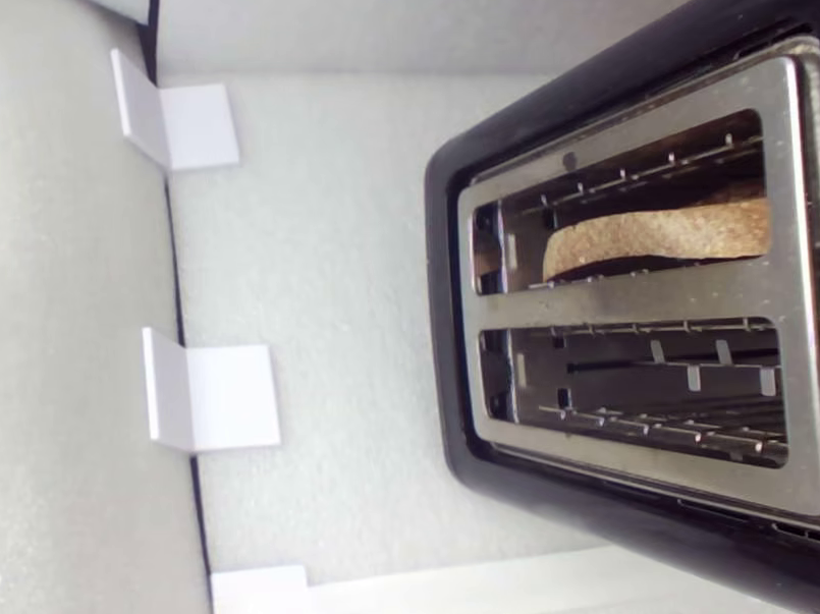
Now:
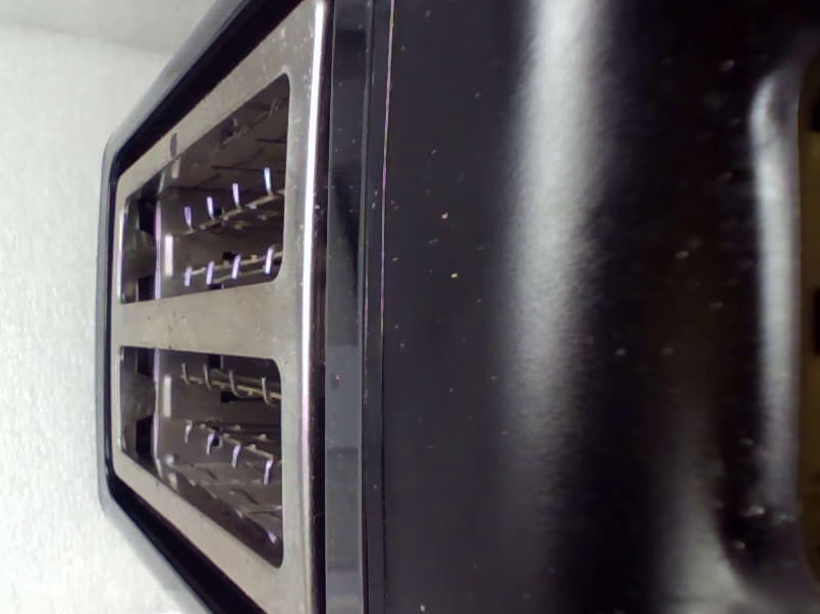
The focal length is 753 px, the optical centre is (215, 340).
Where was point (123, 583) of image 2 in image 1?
[472, 531]
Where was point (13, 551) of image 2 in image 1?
[380, 507]
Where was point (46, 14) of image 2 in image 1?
[334, 61]
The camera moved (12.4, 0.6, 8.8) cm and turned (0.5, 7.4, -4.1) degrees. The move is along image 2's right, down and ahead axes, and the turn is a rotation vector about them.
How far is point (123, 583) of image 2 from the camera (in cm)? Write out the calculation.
Same point in image 1: (472, 531)
Lens distortion: small
Corrected for the turn = (472, 531) rotated by (-0.5, -7.4, 4.1) degrees = (354, 545)
Shift in x = 354 − 123 = 231 px
Pixels from centre = 354 − 215 = 139 px
Depth = (focal length × move right − pixels from centre × move ahead) / shift = (753 × 12.4 − 139 × 8.8) / 231 = (9337.2 − 1223.2) / 231 = 8114 / 231 = 35.1 cm
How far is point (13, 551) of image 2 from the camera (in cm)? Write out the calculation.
Same point in image 1: (380, 507)
Lens distortion: small
Corrected for the turn = (380, 507) rotated by (-0.5, -7.4, 4.1) degrees = (268, 518)
Shift in x = 268 − 13 = 255 px
Pixels from centre = 268 − 215 = 53 px
Depth = (focal length × move right − pixels from centre × move ahead) / shift = (753 × 12.4 − 53 × 8.8) / 255 = (9337.2 − 466.4) / 255 = 8870.8 / 255 = 34.8 cm
